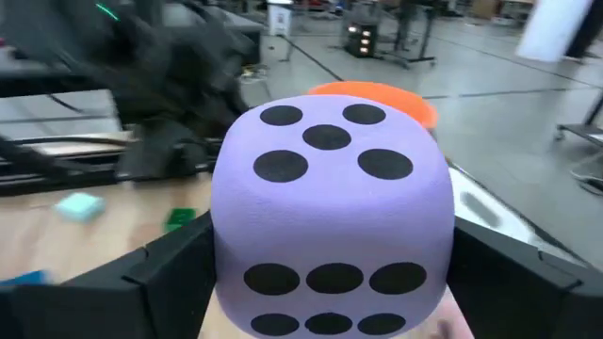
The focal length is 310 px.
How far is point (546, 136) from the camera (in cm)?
284.0
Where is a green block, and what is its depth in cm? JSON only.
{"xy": [183, 215], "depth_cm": 38.3}
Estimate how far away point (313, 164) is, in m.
0.088
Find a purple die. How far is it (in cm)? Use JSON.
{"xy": [334, 203], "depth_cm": 8.0}
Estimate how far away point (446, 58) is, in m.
5.066
